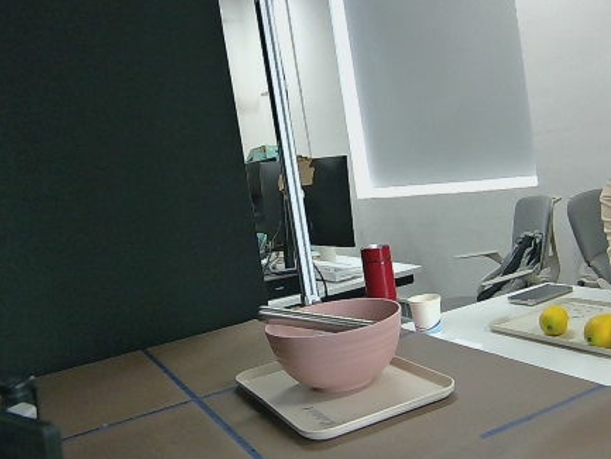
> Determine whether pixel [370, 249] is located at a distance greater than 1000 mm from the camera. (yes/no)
Yes.
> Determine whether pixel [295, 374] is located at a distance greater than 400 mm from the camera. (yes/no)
Yes.
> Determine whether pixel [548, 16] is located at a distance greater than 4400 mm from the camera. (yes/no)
No.
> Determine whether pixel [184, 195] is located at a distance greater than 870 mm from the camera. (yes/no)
Yes.
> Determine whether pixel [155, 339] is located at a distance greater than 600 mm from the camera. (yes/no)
Yes.
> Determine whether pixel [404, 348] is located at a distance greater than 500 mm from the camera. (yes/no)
Yes.
